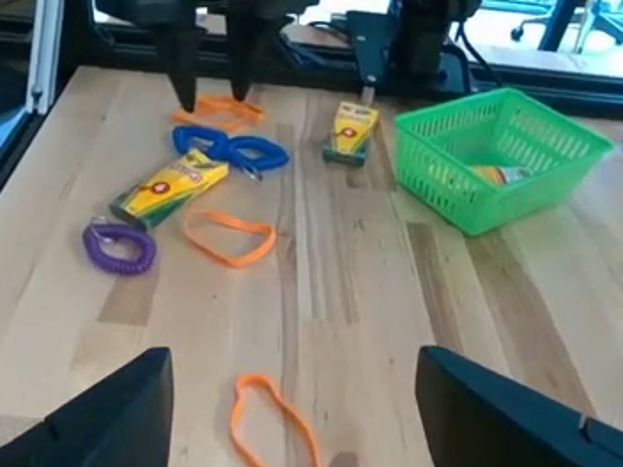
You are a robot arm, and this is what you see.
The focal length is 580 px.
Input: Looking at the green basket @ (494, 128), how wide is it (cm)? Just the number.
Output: 16.5
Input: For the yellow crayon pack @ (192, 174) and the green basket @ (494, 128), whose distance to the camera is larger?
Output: green basket
